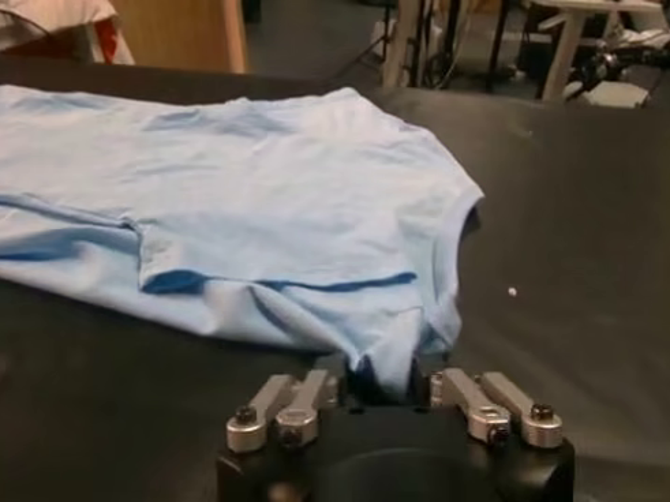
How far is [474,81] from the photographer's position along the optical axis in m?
3.355

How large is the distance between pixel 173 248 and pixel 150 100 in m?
0.323

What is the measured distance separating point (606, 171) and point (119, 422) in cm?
44.5

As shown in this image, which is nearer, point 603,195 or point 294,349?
point 294,349

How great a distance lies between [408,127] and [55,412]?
386mm

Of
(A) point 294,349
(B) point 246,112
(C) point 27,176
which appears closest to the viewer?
(A) point 294,349

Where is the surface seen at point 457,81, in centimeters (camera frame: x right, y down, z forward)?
(92.7, -127.7, 334.6)

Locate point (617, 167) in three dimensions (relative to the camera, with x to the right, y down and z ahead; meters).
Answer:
(0.278, -0.083, 0.426)

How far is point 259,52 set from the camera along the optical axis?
3839mm

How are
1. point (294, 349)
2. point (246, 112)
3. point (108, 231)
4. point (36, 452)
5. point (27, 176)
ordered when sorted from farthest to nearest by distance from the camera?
point (246, 112) → point (27, 176) → point (108, 231) → point (294, 349) → point (36, 452)

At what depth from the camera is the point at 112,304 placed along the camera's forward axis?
0.264 metres

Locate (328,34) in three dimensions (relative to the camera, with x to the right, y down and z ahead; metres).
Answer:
(-0.059, -2.067, 4.323)

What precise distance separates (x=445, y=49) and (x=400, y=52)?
0.442 m

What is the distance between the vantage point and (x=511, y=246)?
0.322 meters

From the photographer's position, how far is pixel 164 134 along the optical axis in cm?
45.1

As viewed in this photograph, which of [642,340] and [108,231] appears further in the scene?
[108,231]

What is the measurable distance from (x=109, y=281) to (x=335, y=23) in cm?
499.2

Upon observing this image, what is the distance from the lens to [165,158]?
1.323ft

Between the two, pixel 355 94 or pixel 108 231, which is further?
pixel 355 94

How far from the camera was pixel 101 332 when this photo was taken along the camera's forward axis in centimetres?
25.2

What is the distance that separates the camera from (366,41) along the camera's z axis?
4180 mm

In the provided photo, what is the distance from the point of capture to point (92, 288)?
0.268 metres

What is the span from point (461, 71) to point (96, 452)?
3766mm
